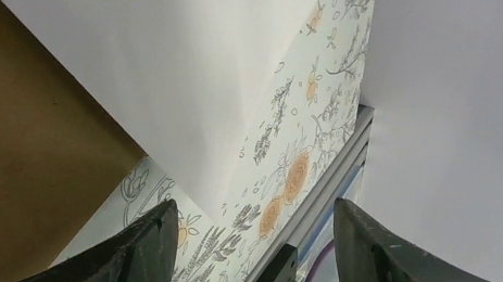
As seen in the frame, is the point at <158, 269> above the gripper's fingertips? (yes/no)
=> No.
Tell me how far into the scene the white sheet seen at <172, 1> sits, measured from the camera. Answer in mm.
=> Measured from the camera, the white sheet seen at <172, 1> is 135 mm away.
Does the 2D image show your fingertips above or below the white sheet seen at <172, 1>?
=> In the 2D image, the fingertips are below the white sheet seen at <172, 1>.
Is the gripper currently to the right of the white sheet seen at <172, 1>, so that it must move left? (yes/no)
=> Yes
